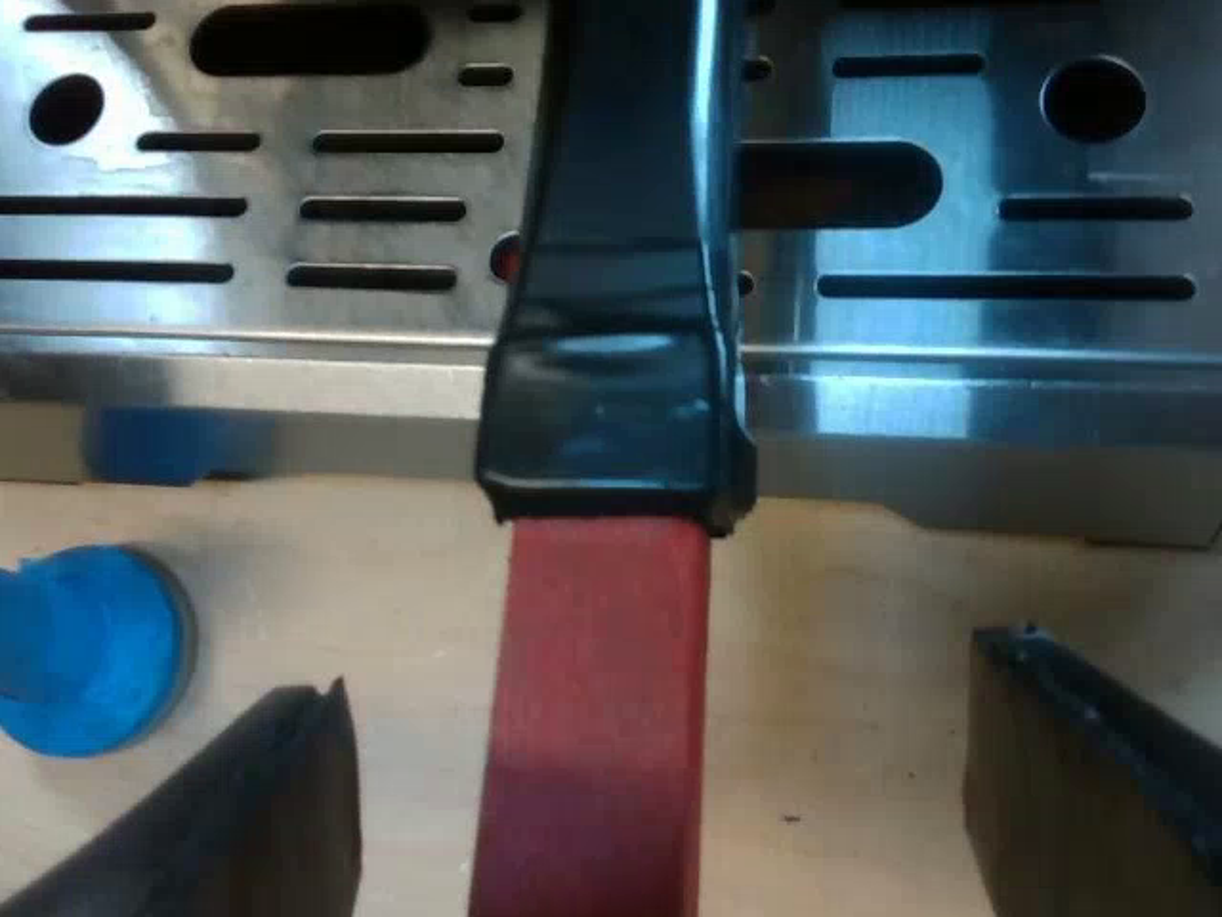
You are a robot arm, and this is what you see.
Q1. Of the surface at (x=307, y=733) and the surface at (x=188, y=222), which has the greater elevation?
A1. the surface at (x=307, y=733)

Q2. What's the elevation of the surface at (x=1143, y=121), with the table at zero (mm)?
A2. approx. 57 mm

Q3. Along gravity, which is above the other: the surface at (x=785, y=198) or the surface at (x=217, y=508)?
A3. the surface at (x=785, y=198)

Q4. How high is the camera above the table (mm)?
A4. approx. 264 mm

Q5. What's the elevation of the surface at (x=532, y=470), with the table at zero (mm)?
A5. approx. 160 mm

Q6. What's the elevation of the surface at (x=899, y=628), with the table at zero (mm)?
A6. approx. 0 mm

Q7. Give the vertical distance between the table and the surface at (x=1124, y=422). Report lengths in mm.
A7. approx. 55 mm

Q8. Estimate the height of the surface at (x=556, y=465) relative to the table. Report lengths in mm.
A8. approx. 160 mm

